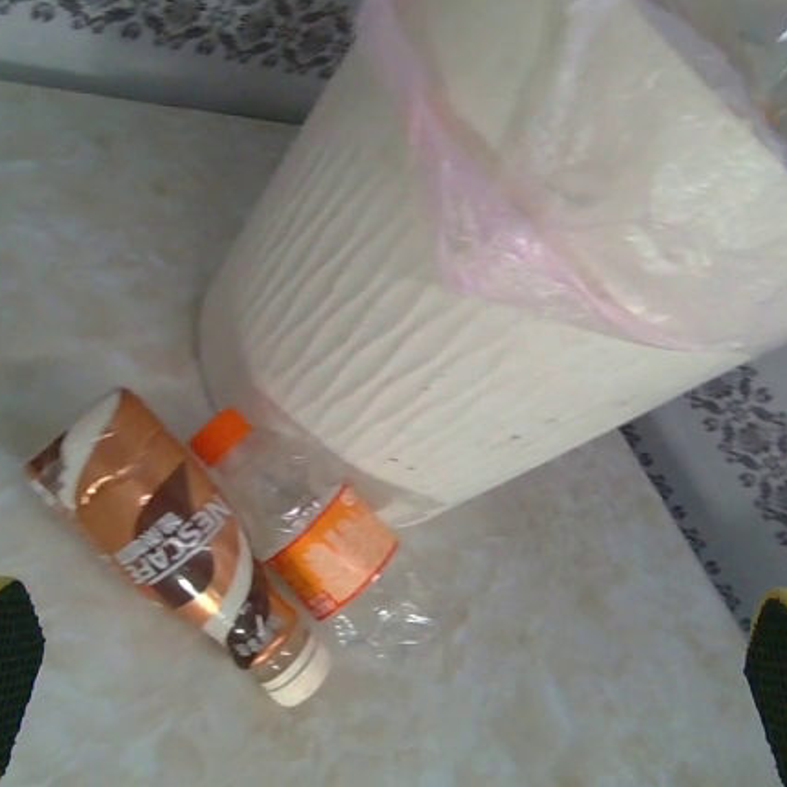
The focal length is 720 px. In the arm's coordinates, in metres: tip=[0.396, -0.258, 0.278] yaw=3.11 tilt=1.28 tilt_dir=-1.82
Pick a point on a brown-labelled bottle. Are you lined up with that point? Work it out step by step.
Brown-labelled bottle: at (171, 543)
Spot straight below the gripper: below the image
Offset right in the image: about 0.032 m
Offset up in the image: about 0.110 m
Image right, in the arm's axes = (cos(yaw), sin(yaw)) = (cos(3.11), sin(3.11)) = (-1.000, 0.032)
Image up, in the arm's axes = (-sin(yaw), cos(yaw)) = (-0.032, -1.000)
Move = offset right * image right + offset up * image up = 0.032 * (-1.000, 0.032) + 0.110 * (-0.032, -1.000) = (-0.036, -0.109) m
Target = tip + move = (0.396, -0.258) + (-0.036, -0.109) = (0.360, -0.367) m
Distance to move = sqrt((-0.036)^2 + (-0.109)^2) = 0.115 m
Lined up (within 0.02 m)? 0.115 >= 0.02, so no
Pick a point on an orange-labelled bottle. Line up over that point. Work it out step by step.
Orange-labelled bottle: at (310, 532)
Spot straight below the gripper: below the image
Offset right in the image: about 0.099 m
Offset up in the image: about 0.139 m
Image right, in the arm's axes = (cos(yaw), sin(yaw)) = (cos(3.11), sin(3.11)) = (-1.000, 0.032)
Image up, in the arm's axes = (-sin(yaw), cos(yaw)) = (-0.032, -1.000)
Move = offset right * image right + offset up * image up = 0.099 * (-1.000, 0.032) + 0.139 * (-0.032, -1.000) = (-0.103, -0.136) m
Target = tip + move = (0.396, -0.258) + (-0.103, -0.136) = (0.293, -0.394) m
Distance to move = sqrt((-0.103)^2 + (-0.136)^2) = 0.171 m
Lined up to begin with (within 0.02 m)? 0.171 >= 0.02, so no
